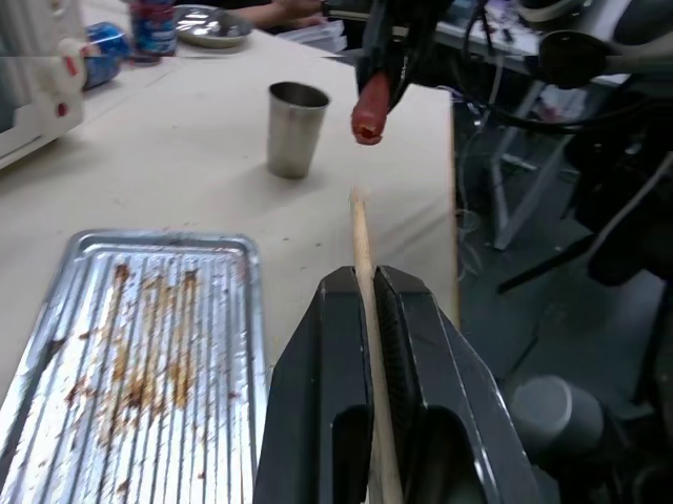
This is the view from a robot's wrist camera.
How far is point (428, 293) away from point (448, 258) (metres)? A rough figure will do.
0.34 m

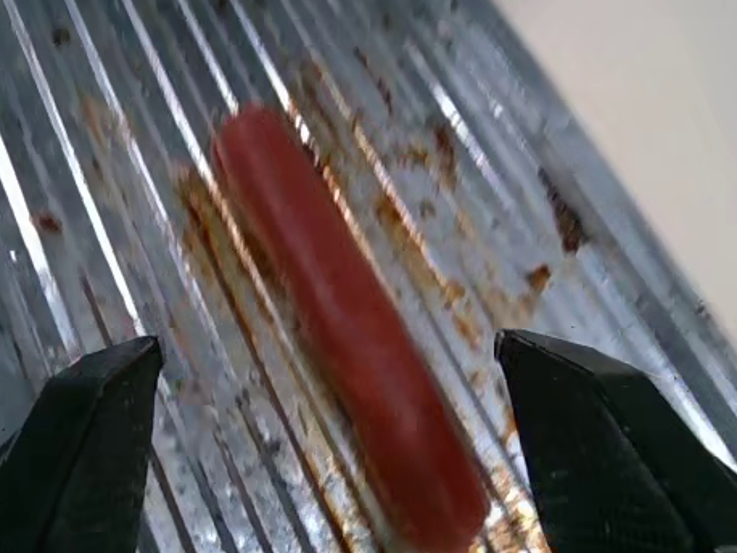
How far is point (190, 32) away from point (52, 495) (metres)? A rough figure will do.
0.13 m

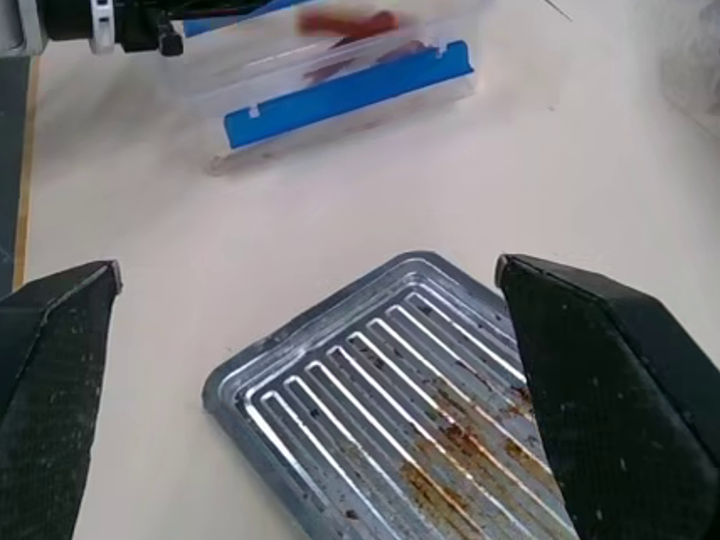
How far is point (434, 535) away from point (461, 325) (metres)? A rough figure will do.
0.10 m

